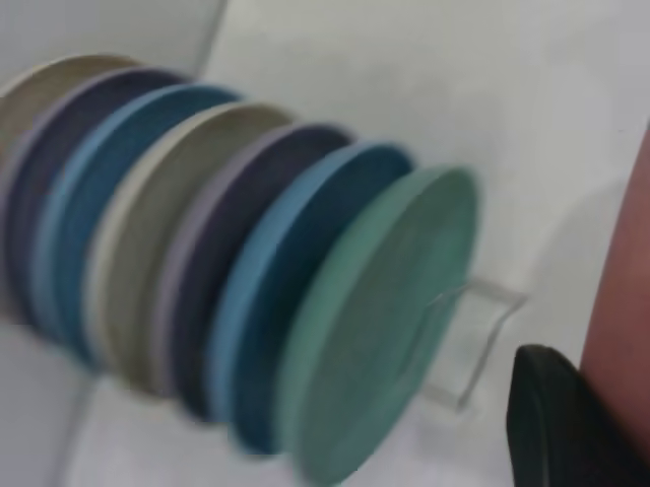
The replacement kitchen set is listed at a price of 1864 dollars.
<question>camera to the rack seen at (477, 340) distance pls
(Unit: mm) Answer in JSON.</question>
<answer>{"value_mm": 423}</answer>
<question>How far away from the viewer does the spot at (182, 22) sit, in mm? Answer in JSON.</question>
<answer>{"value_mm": 497}</answer>
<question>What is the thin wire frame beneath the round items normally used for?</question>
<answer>Holding plates upright.</answer>
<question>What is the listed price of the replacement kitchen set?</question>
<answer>The listed price of the replacement kitchen set is 1864 dollars.</answer>
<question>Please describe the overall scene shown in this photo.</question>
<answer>A row of round, plate-like items in green, blue, dark purple and beige stands on edge, apparently held by a thin wire rack on a pale surface. A reddish object and a dark, rounded object are partly visible at the right edge. The image is rather blurry.</answer>
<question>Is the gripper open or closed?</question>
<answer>It cannot be determined from this view whether the gripper is open or closed.</answer>
